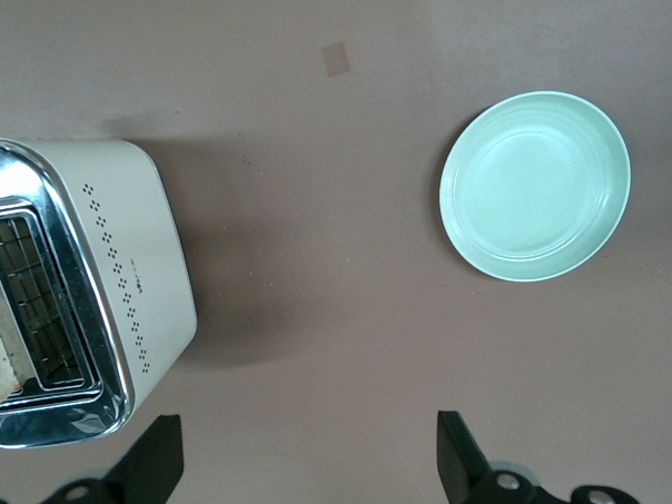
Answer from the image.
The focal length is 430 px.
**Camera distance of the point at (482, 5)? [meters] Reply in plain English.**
The distance from the camera to the point at (482, 5) is 0.429 m.

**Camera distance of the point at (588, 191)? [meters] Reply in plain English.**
The distance from the camera to the point at (588, 191) is 0.465 m.

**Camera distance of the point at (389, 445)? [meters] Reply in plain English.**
The distance from the camera to the point at (389, 445) is 0.561 m.

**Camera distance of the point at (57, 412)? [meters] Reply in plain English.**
The distance from the camera to the point at (57, 412) is 0.349 m.

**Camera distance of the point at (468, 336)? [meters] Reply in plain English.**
The distance from the camera to the point at (468, 336) is 0.518 m.

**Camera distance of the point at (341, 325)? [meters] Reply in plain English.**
The distance from the camera to the point at (341, 325) is 0.519 m.

